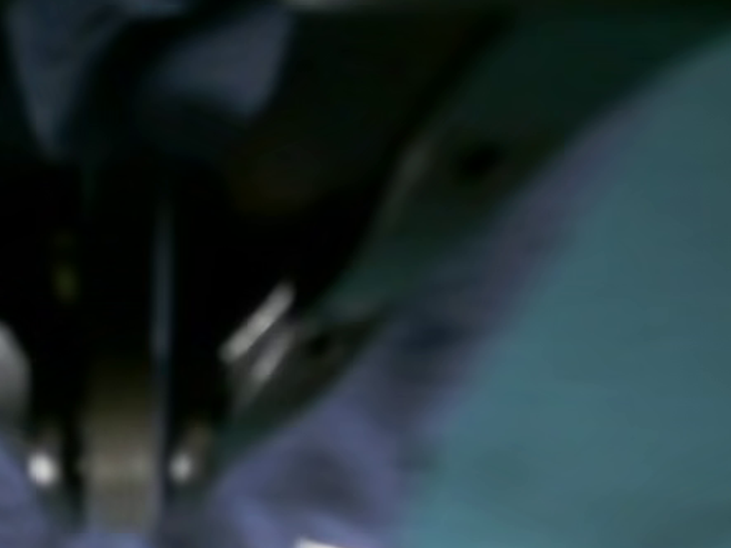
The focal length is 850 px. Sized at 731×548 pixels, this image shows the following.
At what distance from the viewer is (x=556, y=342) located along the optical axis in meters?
0.213

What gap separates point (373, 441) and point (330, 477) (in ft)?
0.053

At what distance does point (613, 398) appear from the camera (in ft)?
0.697

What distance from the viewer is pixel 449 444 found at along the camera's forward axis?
224mm

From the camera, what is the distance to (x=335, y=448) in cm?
22.7

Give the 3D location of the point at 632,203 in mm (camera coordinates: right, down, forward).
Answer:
(53, -13, 203)

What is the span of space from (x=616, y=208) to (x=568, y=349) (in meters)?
0.032

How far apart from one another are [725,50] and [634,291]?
47 mm

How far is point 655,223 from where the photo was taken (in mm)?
203

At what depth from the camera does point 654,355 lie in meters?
0.209

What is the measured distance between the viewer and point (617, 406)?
0.213 meters

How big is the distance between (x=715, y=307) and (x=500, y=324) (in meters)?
0.038

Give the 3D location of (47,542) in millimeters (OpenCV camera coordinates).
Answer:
(-98, 85, 250)

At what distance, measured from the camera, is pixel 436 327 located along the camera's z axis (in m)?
0.215

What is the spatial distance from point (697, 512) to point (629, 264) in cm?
5.8

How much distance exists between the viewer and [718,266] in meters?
0.202

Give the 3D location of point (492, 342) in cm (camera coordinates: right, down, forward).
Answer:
(3.0, 1.7, 21.6)
